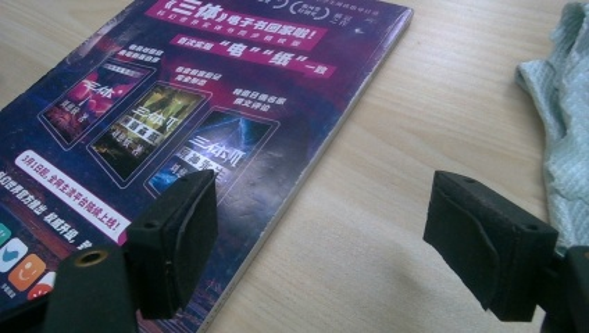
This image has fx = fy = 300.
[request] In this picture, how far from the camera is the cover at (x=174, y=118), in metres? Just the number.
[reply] 0.170
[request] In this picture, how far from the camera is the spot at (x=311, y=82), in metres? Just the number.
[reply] 0.171
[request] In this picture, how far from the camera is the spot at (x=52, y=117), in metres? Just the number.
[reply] 0.181
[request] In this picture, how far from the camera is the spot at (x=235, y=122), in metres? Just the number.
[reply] 0.163
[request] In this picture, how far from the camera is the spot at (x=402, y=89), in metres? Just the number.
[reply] 0.173
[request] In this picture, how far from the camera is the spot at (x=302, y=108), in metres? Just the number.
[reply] 0.163
